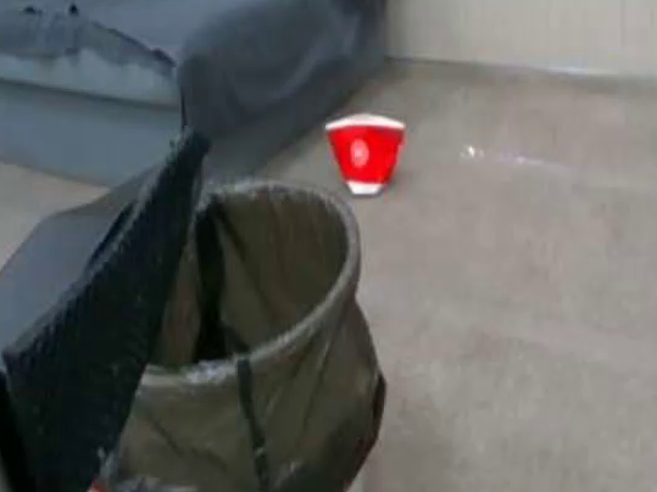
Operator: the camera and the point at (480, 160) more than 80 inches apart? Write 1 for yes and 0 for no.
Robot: 0
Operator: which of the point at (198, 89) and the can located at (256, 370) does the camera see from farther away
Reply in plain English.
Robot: The point at (198, 89) lies farther out.
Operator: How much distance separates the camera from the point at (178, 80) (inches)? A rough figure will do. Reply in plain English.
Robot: Somewhere near 41 inches.
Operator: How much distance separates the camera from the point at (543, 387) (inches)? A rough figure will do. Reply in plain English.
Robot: Roughly 29 inches.
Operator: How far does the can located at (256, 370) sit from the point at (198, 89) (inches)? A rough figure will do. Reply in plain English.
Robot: Roughly 28 inches in a straight line.
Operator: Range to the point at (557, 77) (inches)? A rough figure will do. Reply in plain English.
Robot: That's 58 inches.
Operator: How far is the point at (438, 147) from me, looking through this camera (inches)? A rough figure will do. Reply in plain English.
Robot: Roughly 50 inches from the viewpoint.
